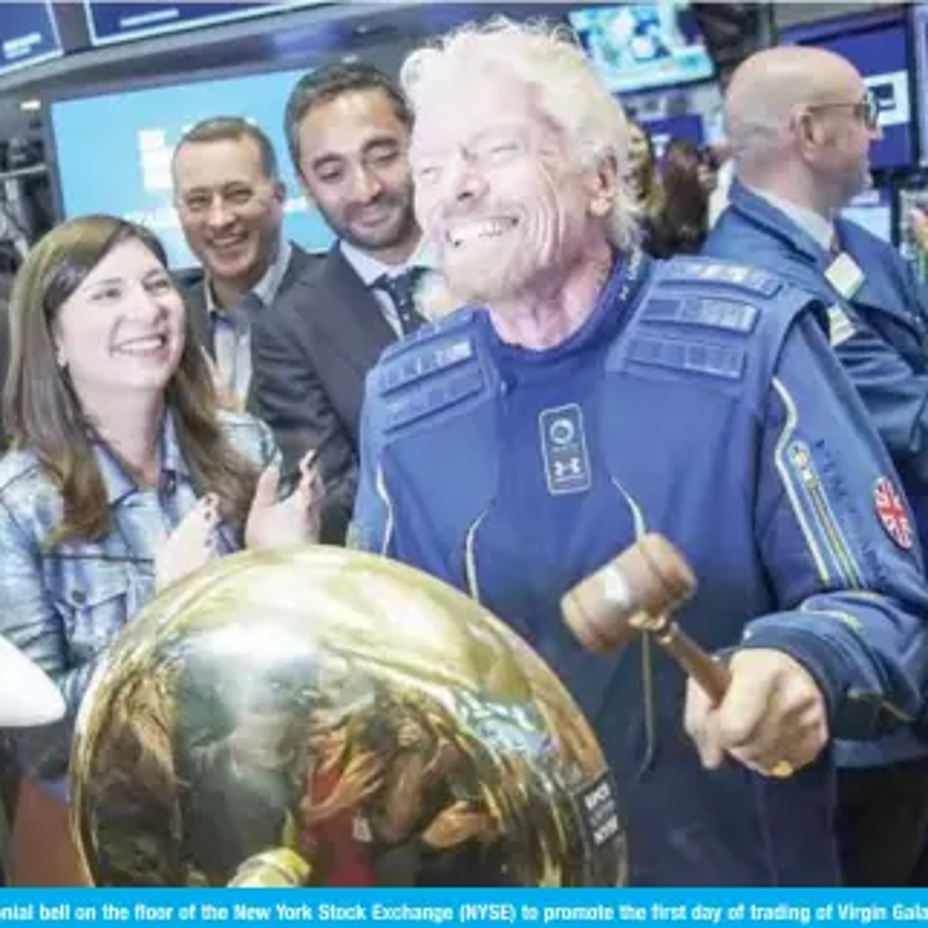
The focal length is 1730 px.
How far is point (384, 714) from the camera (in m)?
0.736
